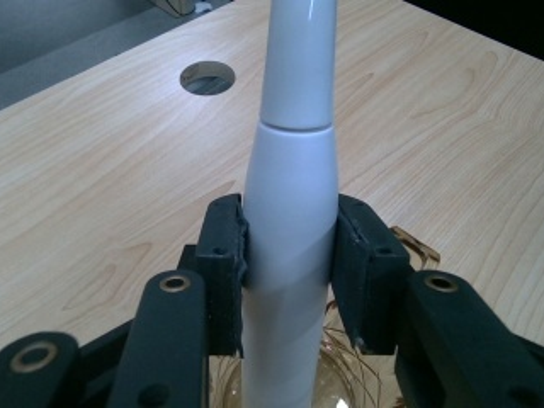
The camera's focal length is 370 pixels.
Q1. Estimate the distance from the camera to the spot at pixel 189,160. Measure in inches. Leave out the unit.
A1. 11

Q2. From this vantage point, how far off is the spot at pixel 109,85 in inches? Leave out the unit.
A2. 12

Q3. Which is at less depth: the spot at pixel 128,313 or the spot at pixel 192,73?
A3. spot at pixel 128,313

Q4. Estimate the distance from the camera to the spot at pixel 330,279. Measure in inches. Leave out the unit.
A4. 4

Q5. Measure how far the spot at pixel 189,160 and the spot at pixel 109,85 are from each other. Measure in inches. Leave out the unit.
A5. 5

